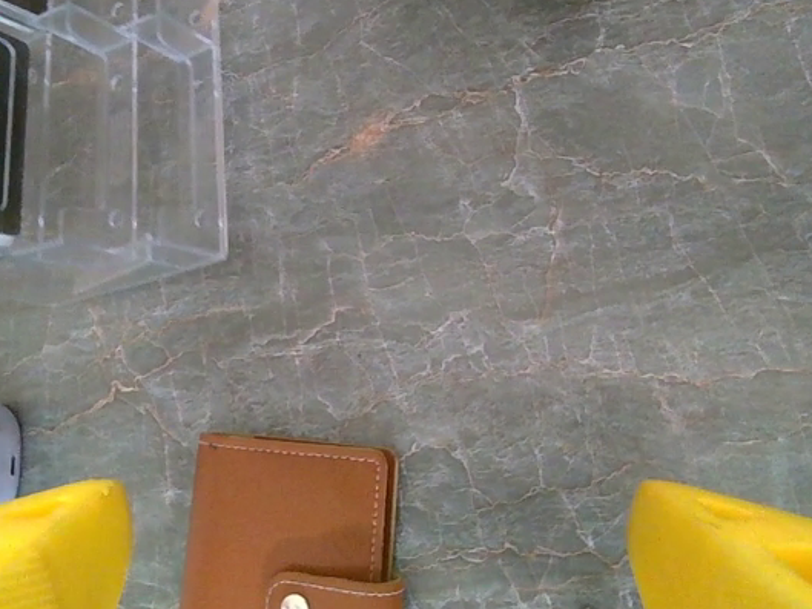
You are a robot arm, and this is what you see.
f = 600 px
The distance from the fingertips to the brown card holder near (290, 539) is 12cm.
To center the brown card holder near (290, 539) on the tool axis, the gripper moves 3cm to the left and 9cm down.
